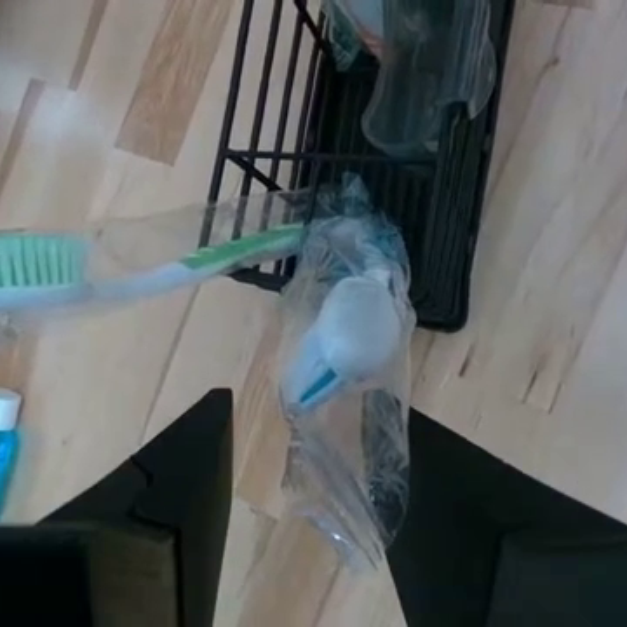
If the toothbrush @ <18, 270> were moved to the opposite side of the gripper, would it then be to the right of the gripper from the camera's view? yes
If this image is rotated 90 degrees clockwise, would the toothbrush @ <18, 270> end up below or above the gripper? above
